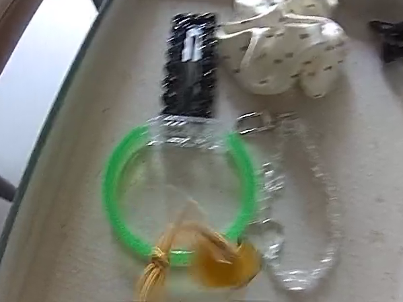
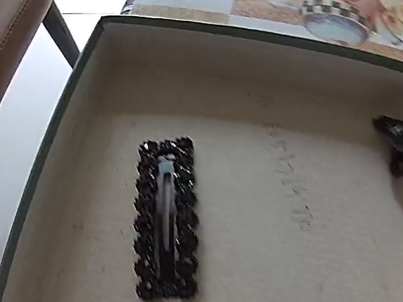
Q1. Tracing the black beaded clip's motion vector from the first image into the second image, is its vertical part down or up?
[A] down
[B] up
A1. A

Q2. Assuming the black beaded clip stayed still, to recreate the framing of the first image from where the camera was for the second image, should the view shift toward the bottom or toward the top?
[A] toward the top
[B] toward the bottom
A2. B

